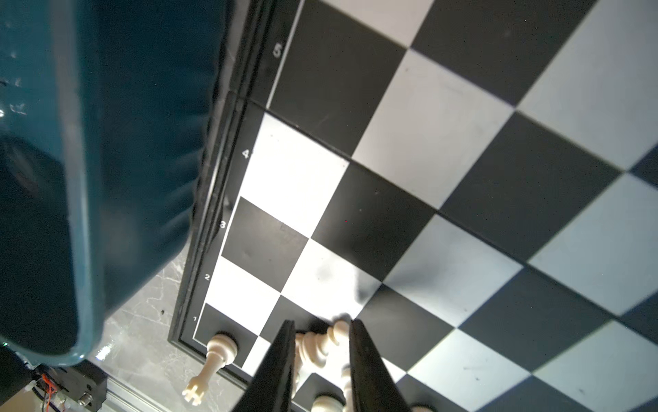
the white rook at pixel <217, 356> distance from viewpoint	0.13 metres.
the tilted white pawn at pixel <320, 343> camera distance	0.11 metres.
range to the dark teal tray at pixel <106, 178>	0.06 metres.
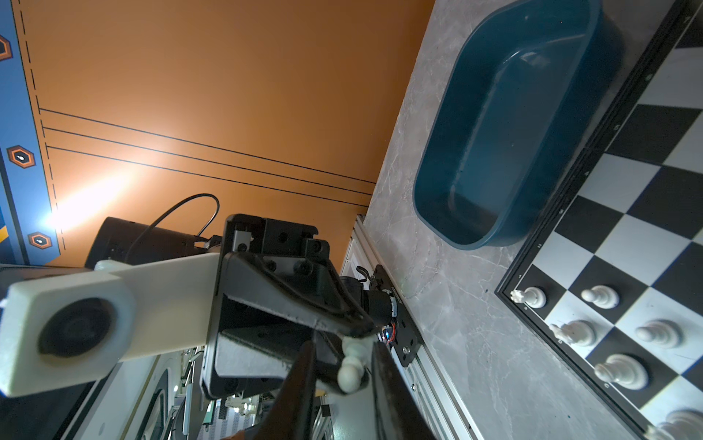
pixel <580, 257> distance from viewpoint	0.21 metres.
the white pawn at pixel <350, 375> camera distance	0.09 metres.
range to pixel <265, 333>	0.13 metres.
